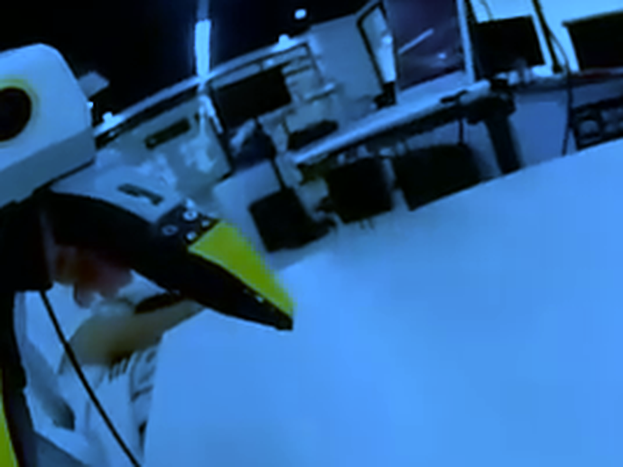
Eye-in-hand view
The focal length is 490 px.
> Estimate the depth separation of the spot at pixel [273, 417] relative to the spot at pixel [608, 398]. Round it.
My estimate is 0.1 metres.
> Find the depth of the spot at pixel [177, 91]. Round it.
About 4.4 metres.
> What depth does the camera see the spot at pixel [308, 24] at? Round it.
Maybe 4.4 metres.
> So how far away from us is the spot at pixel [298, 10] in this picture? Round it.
Close to 4.3 metres.
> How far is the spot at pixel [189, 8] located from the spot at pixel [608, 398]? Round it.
Somewhere around 4.2 metres.
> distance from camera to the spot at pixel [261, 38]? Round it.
Maybe 4.5 metres.
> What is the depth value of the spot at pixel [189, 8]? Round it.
Maybe 3.7 metres.
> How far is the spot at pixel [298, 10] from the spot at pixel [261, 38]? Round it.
approx 0.4 metres
